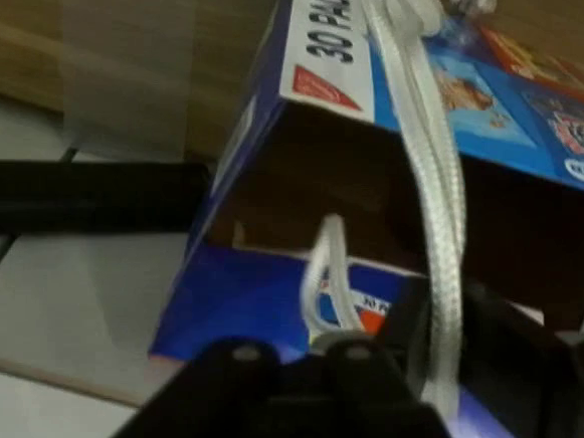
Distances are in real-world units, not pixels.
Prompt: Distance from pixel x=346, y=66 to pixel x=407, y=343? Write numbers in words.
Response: Twenty-two centimetres.

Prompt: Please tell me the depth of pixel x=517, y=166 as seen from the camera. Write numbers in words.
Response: Thirty centimetres.

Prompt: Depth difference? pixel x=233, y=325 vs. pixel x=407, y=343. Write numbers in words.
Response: Twenty-six centimetres.

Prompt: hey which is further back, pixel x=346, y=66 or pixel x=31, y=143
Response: Pixel x=31, y=143.

